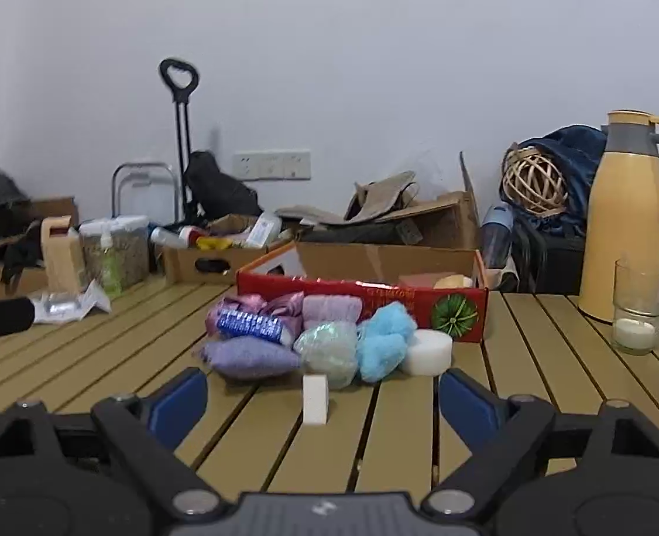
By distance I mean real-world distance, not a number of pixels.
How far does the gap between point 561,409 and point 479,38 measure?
1.116m

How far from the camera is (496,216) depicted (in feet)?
2.832

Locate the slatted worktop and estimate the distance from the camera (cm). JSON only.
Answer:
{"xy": [517, 364], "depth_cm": 44.4}

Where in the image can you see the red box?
(365, 297)

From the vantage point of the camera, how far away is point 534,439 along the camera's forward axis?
73 millimetres

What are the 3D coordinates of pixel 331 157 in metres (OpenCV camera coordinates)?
(0.006, -0.331, 1.278)

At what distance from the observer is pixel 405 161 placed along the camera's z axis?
48.47 inches

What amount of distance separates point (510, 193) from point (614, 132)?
565mm

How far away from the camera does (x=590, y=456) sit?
0.063 m

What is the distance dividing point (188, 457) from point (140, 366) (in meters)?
0.190

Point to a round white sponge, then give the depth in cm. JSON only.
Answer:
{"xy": [426, 351], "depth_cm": 43.1}

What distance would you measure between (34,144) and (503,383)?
1.897m

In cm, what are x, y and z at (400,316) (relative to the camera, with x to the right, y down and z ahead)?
(7.3, 5.0, 44.6)

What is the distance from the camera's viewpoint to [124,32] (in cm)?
130.2

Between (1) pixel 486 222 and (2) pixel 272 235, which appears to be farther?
(1) pixel 486 222

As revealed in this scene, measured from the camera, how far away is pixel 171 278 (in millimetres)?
794

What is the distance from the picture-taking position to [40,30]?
4.466 feet

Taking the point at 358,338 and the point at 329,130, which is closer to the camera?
the point at 358,338

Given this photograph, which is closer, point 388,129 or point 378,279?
point 378,279

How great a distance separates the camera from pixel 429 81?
1.159 meters

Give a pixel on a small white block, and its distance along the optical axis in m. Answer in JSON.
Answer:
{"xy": [315, 399], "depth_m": 0.366}

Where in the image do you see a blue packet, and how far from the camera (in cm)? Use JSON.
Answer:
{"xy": [249, 324], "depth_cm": 44.7}
